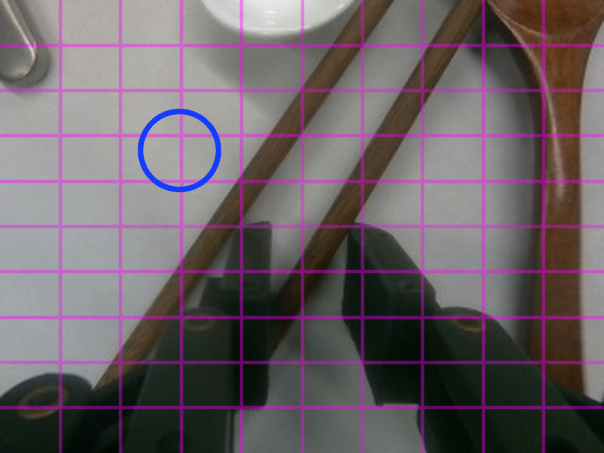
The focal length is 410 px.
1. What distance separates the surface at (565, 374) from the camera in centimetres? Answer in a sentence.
It's 9.2 cm away.
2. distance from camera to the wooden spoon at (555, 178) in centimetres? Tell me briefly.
Approximately 10.7 cm.
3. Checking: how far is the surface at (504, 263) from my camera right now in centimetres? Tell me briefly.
11.1 cm, roughly.
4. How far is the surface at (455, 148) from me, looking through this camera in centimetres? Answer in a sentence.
It's roughly 11.2 cm from the lens.
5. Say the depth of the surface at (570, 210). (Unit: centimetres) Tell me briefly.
Roughly 10.7 cm from the viewpoint.
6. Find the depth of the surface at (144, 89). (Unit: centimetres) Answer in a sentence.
The depth is 11.5 cm.
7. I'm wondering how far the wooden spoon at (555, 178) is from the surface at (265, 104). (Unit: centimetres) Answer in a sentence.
My estimate is 7.7 cm.
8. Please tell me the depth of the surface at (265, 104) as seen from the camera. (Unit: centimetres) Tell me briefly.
About 11.3 cm from the camera.
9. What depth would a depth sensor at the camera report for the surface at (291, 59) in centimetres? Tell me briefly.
Maybe 11.3 cm.
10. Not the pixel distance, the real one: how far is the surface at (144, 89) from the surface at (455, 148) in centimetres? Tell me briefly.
About 8.8 cm.
